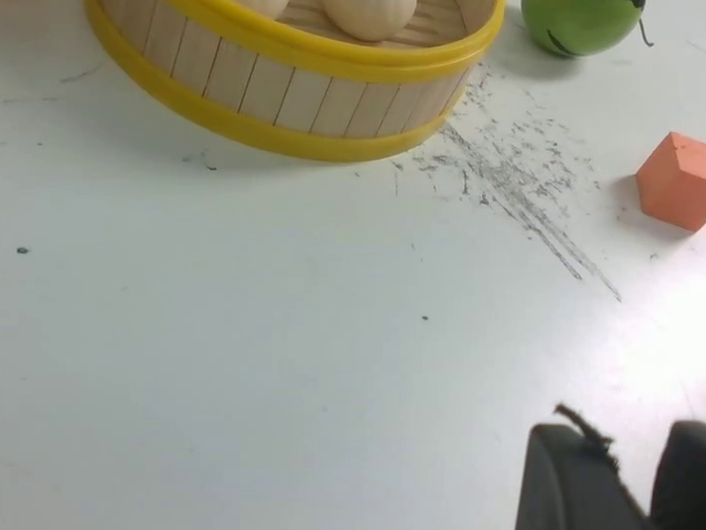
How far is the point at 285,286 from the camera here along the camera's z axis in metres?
0.393

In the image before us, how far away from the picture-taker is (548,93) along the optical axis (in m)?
0.575

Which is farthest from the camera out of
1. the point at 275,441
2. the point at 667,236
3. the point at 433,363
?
the point at 667,236

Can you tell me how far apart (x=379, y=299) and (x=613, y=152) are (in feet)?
0.732

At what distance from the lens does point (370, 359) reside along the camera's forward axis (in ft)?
1.261

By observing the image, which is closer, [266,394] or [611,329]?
[266,394]

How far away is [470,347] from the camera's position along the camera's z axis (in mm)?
410

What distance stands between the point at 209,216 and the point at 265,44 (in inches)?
3.21

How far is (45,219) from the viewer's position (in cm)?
36.9

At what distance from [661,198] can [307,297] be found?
0.233 m

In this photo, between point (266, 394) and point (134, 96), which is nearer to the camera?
point (266, 394)

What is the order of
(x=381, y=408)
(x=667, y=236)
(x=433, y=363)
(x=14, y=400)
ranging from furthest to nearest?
1. (x=667, y=236)
2. (x=433, y=363)
3. (x=381, y=408)
4. (x=14, y=400)

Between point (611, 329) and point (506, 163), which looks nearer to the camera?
point (611, 329)

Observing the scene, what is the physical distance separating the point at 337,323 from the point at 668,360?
0.571 feet

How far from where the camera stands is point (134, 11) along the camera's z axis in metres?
0.426

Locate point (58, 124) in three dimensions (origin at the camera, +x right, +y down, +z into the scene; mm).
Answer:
(-136, -65, 407)

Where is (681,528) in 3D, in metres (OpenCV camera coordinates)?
(0.038, 0.031, 0.108)

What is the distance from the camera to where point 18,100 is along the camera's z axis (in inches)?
16.02

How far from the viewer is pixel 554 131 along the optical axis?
0.550 m

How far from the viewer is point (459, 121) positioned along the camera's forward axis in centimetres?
52.2

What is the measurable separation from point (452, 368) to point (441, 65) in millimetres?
150

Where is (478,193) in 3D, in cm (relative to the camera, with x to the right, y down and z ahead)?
(6.6, -3.8, 48.5)

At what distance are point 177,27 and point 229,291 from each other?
13.0 cm
